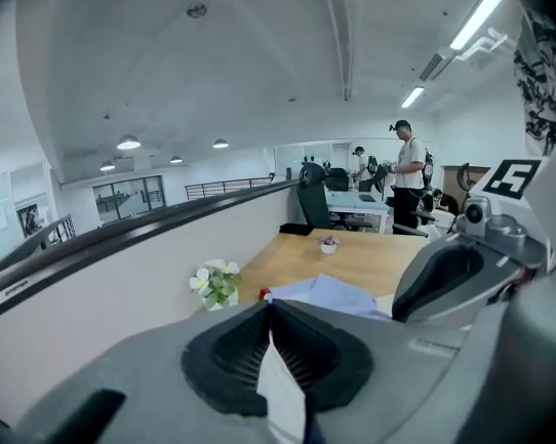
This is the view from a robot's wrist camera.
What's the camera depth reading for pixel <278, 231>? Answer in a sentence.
Its depth is about 0.85 m.
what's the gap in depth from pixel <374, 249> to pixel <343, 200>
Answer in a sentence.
That's about 1.08 m.
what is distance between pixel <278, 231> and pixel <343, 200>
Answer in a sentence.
My estimate is 1.16 m.
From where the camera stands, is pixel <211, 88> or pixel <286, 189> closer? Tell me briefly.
Looks like pixel <286, 189>.
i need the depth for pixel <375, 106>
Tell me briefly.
3.69 m or so.
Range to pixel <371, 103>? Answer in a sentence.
It's about 3.71 m away.
